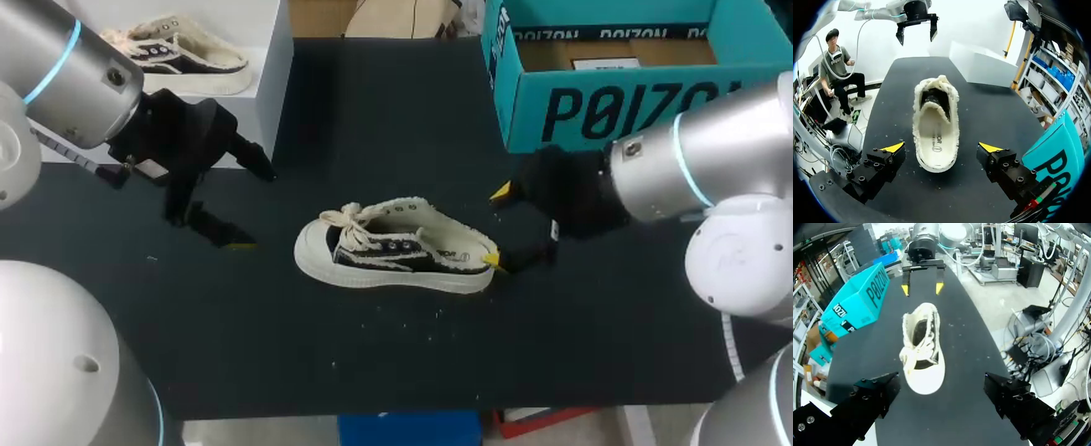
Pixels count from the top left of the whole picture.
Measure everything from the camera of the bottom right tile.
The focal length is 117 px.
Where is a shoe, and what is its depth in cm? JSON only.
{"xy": [922, 347], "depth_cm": 23.3}
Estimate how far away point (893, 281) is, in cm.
64.8
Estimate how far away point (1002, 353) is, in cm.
93.4
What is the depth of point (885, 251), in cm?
143.1
